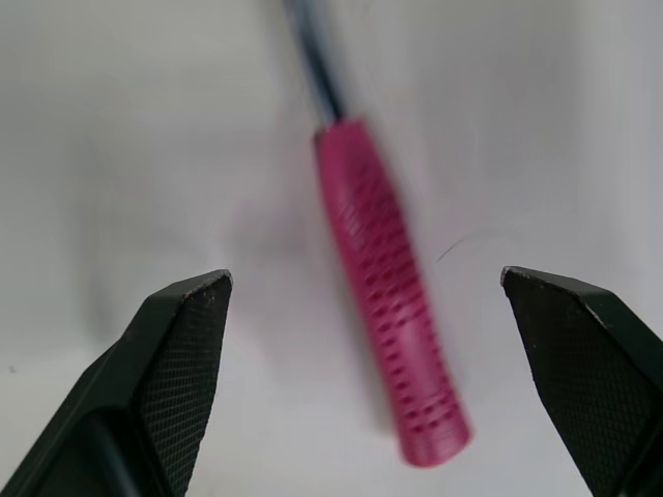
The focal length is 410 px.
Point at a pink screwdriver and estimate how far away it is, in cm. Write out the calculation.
Position in the image: (367, 222)
Edge pixels: (335, 241), (403, 219)
Size in the image = √((403 - 335)² + (241 - 219)²) = 71 px
True size ≈ 2.0 cm
Depth = focal length × true size / size in the image = 410 × 2.0 / 71 = 11.5 cm
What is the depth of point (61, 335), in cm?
9.5
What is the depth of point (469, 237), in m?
0.118
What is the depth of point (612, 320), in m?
0.066
